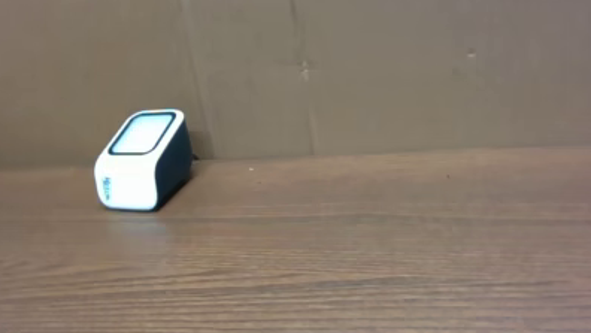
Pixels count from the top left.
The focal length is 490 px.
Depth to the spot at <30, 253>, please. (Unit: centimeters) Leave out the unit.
51.7
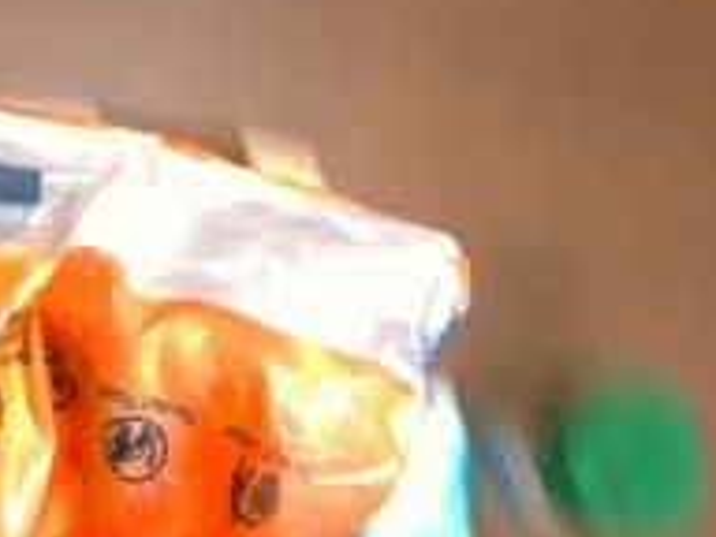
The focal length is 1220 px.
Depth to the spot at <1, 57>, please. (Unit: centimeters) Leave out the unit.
51.2
